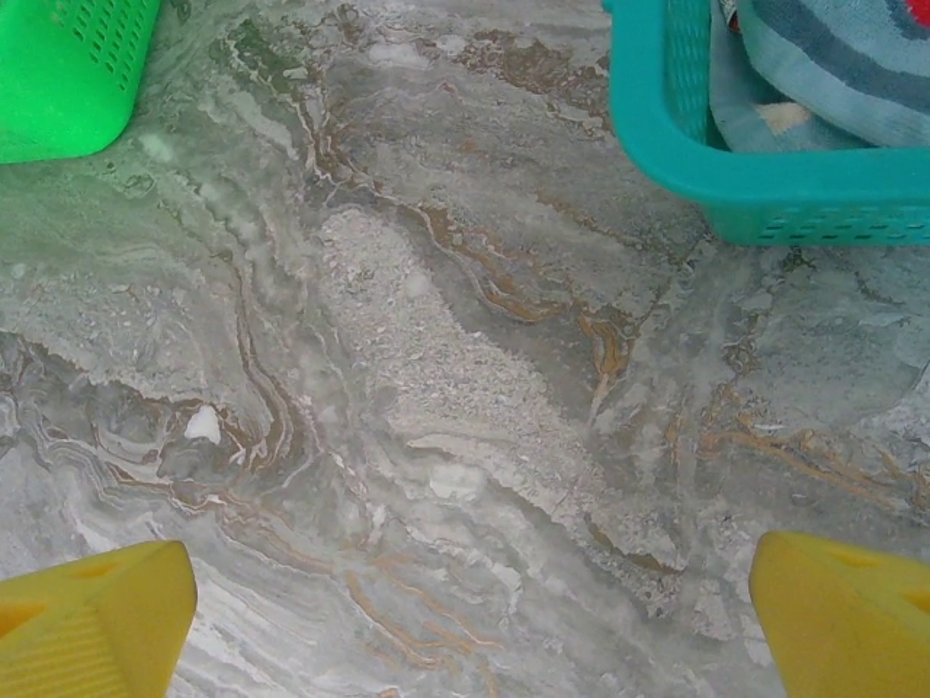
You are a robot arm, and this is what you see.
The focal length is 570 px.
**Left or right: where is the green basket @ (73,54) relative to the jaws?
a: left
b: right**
a

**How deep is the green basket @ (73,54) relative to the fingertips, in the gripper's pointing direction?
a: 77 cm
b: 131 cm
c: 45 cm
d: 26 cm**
d

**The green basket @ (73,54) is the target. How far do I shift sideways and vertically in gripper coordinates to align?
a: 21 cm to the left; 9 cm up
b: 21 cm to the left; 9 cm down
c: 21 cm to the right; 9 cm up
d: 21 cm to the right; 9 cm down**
a

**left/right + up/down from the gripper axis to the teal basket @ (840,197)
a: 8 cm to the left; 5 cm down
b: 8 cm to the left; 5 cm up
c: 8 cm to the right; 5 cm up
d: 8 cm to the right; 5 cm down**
c

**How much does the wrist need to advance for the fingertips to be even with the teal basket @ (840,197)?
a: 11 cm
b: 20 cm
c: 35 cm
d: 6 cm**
d

